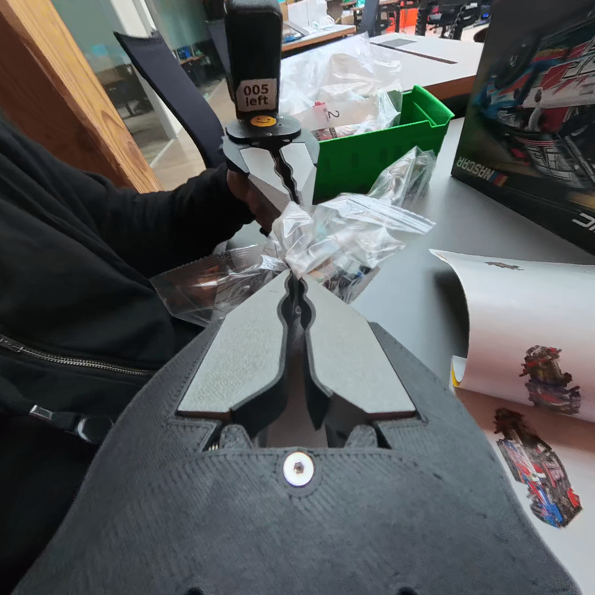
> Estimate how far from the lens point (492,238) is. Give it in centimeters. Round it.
33 centimeters.
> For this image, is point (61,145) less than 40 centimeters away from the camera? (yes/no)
No.
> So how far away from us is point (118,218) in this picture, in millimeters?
363 millimeters.
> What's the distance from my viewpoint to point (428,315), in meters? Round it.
0.28 meters.
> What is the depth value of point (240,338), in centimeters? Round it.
9 centimeters.
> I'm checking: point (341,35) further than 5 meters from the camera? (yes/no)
No.
